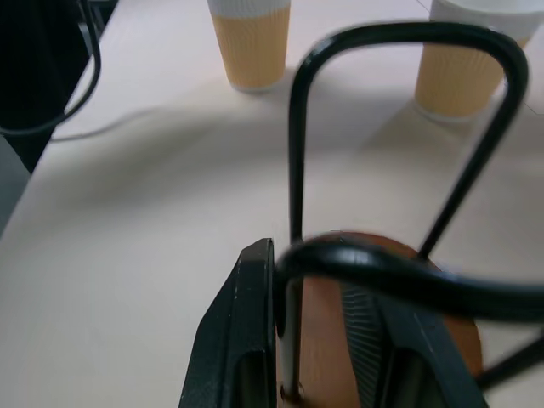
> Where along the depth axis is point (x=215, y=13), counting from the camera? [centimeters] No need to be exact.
25 cm
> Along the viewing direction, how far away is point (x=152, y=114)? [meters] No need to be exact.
0.28 m
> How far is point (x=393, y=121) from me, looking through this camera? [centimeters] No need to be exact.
27 cm
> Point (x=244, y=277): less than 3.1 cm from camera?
No
